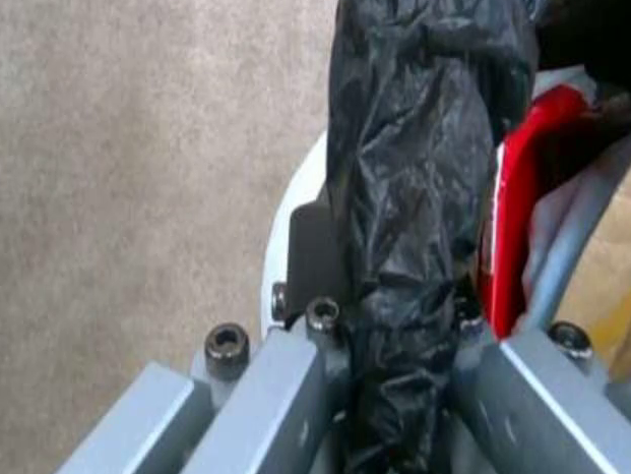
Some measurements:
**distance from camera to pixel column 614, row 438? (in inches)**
2.8 inches.

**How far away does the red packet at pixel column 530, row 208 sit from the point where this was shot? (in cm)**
17.4 centimetres.

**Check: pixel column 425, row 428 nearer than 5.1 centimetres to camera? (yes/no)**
No.

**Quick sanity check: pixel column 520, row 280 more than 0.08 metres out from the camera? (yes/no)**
Yes.

